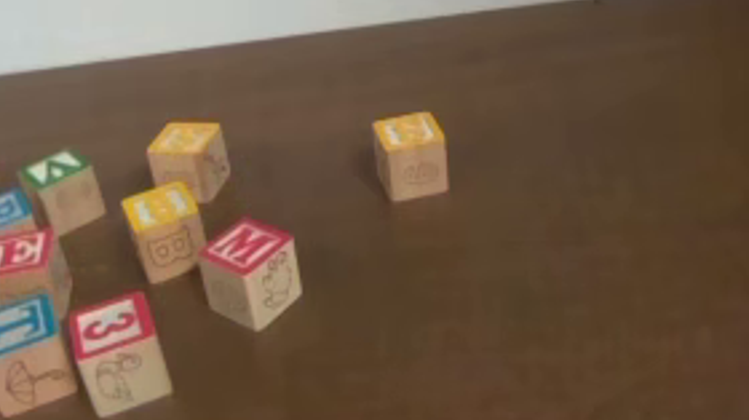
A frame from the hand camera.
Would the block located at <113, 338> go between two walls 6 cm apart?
Yes.
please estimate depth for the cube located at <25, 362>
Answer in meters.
Roughly 0.329 m.
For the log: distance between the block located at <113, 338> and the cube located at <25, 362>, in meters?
Roughly 0.035 m.
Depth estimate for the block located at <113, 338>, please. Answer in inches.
Roughly 12.9 in.
